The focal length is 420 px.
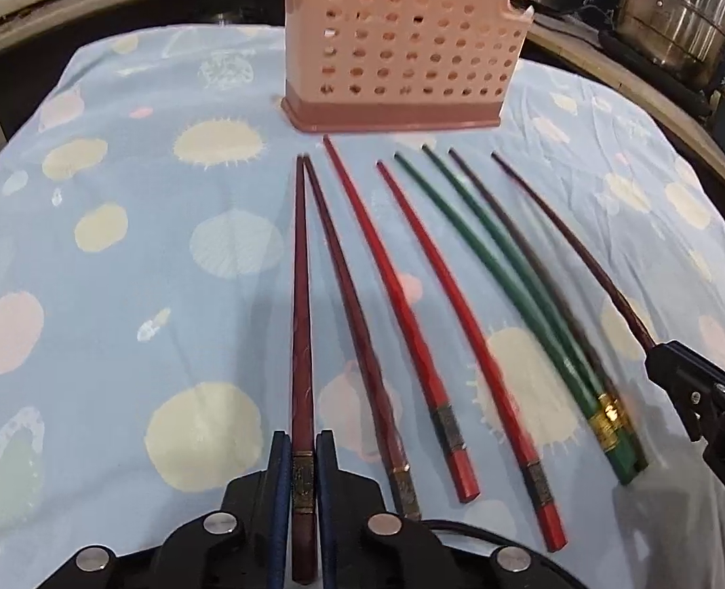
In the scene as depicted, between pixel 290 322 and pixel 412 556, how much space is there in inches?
5.22

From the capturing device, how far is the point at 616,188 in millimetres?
313

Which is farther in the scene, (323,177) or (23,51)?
(23,51)

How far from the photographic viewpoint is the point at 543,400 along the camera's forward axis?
0.179 metres

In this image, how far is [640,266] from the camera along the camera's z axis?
0.838ft

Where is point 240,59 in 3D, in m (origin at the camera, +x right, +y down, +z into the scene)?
(-0.106, -0.225, 0.337)

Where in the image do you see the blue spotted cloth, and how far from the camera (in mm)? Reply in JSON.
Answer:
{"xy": [85, 315], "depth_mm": 165}

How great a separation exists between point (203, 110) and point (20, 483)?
0.281 metres

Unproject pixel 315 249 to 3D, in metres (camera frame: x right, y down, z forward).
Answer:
(-0.024, -0.023, 0.212)

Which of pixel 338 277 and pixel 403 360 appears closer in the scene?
pixel 403 360

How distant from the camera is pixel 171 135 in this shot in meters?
0.261

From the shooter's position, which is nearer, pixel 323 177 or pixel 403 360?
pixel 403 360

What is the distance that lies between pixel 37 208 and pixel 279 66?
9.75 inches

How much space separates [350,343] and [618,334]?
0.162m

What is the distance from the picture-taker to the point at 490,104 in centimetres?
31.7

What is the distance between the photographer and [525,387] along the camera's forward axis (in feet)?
0.596

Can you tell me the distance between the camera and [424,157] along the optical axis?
0.281 meters

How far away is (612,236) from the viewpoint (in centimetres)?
26.9
